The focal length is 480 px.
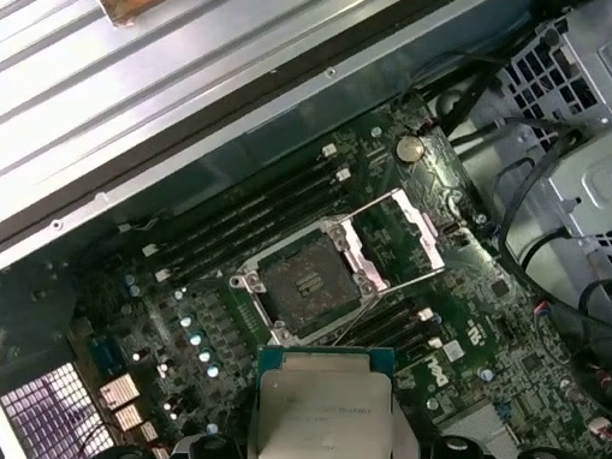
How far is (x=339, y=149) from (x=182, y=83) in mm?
139

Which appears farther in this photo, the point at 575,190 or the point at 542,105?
the point at 542,105

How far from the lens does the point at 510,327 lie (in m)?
0.355

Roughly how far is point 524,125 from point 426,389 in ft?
0.707

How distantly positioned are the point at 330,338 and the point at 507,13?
0.822ft

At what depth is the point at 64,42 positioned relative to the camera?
381 millimetres

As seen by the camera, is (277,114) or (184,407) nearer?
(277,114)

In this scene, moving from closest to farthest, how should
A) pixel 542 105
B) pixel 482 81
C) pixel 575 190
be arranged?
pixel 575 190
pixel 542 105
pixel 482 81

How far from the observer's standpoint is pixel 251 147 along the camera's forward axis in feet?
0.939

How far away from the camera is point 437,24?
0.691 feet

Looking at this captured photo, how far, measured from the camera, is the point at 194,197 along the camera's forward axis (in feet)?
1.150

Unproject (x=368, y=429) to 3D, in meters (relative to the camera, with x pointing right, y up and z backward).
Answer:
(0.020, -0.064, -0.153)

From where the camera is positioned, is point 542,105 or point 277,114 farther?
point 542,105

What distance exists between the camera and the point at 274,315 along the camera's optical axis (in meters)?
0.353

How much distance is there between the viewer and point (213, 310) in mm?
348

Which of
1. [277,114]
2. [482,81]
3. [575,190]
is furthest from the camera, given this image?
[482,81]

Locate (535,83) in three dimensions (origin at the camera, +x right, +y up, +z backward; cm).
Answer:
(16.1, 10.3, -33.4)

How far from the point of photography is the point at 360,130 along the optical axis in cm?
36.1

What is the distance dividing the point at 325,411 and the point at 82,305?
264mm

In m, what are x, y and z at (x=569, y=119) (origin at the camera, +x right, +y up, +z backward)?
(0.177, 0.074, -0.320)

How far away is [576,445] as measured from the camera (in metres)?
0.353

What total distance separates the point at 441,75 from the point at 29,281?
0.320 metres

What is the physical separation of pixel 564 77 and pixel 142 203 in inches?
10.83
